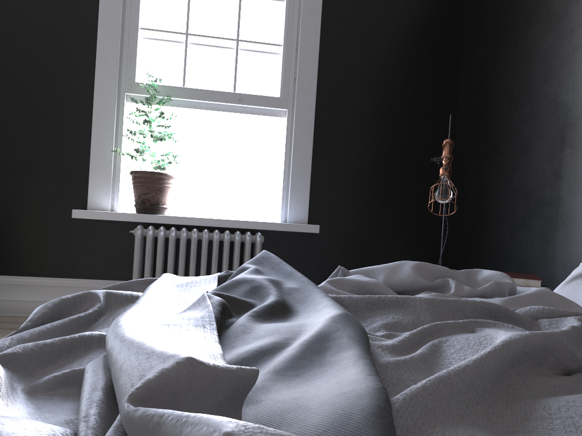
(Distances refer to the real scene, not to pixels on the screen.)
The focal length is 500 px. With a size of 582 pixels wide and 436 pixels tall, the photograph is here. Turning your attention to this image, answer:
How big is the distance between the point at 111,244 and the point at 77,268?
1.12 feet

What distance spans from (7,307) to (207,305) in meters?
3.73

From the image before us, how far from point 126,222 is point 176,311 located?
3.22 meters

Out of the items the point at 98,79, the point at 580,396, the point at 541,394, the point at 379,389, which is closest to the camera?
the point at 379,389

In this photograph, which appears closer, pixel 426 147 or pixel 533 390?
pixel 533 390

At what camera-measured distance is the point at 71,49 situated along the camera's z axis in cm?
420

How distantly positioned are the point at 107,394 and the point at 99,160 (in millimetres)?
3805

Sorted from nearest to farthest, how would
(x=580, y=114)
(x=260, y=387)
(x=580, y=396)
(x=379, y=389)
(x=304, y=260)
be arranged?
(x=379, y=389) < (x=260, y=387) < (x=580, y=396) < (x=580, y=114) < (x=304, y=260)

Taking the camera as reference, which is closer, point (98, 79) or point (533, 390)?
point (533, 390)

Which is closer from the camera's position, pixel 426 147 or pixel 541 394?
pixel 541 394

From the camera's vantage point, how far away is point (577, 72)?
320 cm

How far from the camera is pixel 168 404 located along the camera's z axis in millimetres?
502

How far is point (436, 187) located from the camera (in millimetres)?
4744

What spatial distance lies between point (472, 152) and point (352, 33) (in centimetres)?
152

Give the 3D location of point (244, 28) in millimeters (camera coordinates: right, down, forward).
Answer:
(-404, -1723, 4337)

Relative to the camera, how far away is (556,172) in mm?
3332

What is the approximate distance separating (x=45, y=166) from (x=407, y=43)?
133 inches

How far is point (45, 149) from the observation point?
4188mm

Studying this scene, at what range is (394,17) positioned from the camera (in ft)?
15.2

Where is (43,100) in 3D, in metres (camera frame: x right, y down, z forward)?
(-2.05, -1.06, 4.17)

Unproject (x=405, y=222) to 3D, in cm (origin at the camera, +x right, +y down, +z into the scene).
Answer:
(107, -5, 470)

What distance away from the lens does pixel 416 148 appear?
15.4 feet

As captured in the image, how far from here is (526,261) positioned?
3.59m
